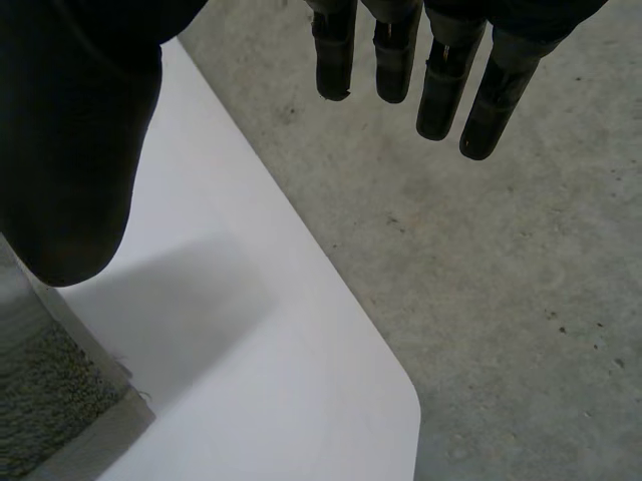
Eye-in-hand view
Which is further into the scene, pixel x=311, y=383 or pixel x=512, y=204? pixel x=512, y=204
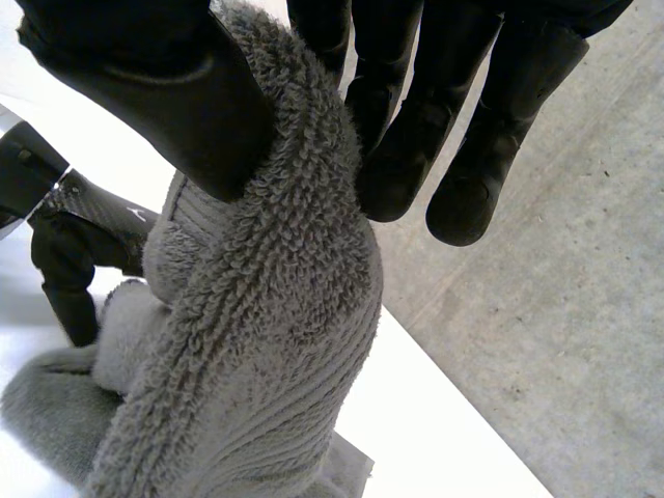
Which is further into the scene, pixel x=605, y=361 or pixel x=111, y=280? pixel x=605, y=361
